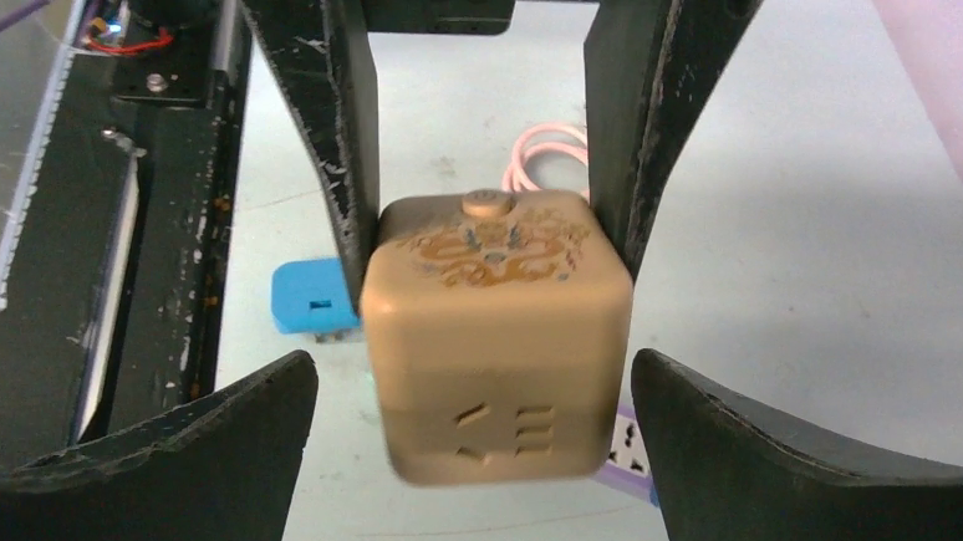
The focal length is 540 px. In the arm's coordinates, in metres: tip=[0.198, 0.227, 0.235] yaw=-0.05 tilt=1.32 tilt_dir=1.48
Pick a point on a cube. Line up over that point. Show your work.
Cube: pixel (495, 336)
Spot straight below the gripper: (470, 363)
Gap right in the picture ~ -0.002 m
Gap up in the picture ~ -0.007 m (measured in the arm's xy plane; from this camera angle, the point appears above the landing spot)
Picture right, in the arm's axes = (cos(yaw), sin(yaw)) = (cos(-0.05), sin(-0.05)) = (0.999, -0.050)
Picture up, in the arm's axes = (-sin(yaw), cos(yaw)) = (0.050, 0.999)
Move = gap right * picture right + gap up * picture up = -0.002 * (0.999, -0.050) + (-0.007) * (0.050, 0.999) = (-0.002, -0.007) m
Target = tip + move = (0.198, 0.227) + (-0.002, -0.007) = (0.196, 0.220) m
Length of the move = sqrt((-0.002)**2 + (-0.007)**2) = 0.007 m
Lined up already (within 0.02 m)? 0.007 < 0.02, so yes
